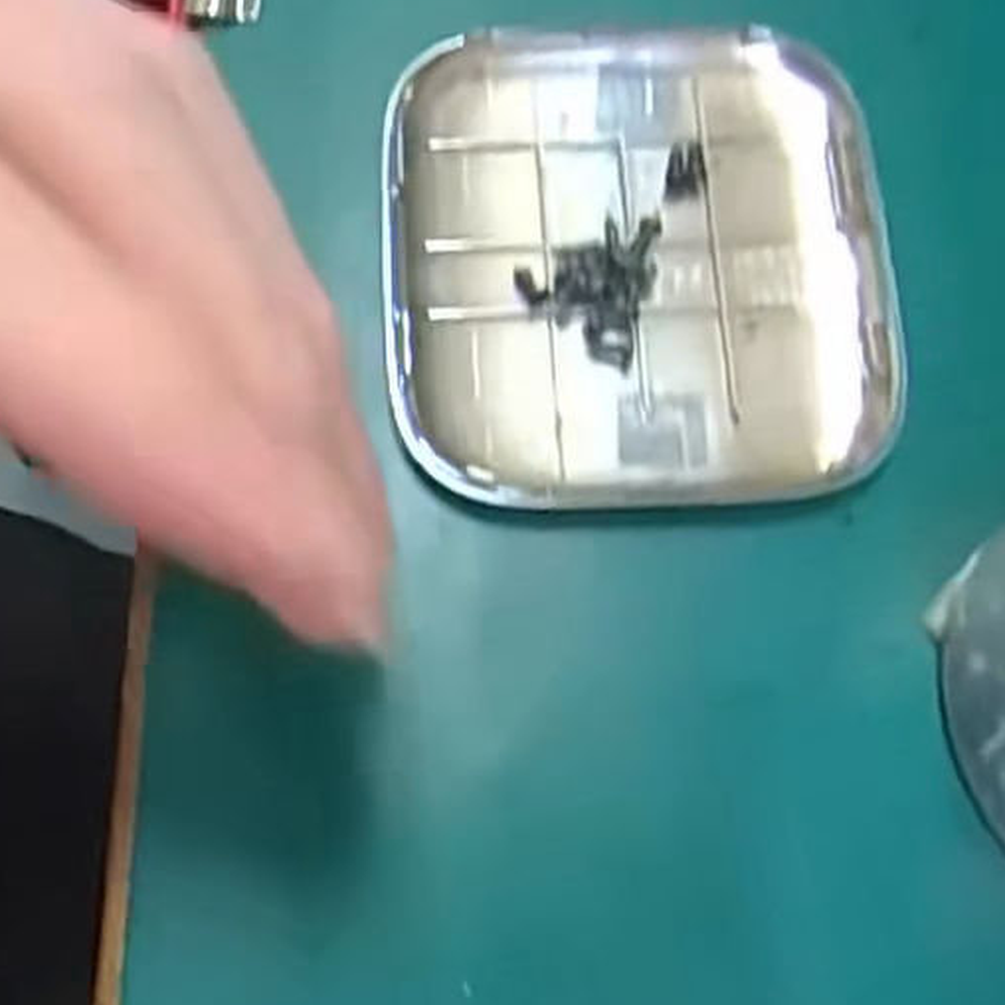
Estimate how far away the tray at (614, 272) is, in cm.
18.3
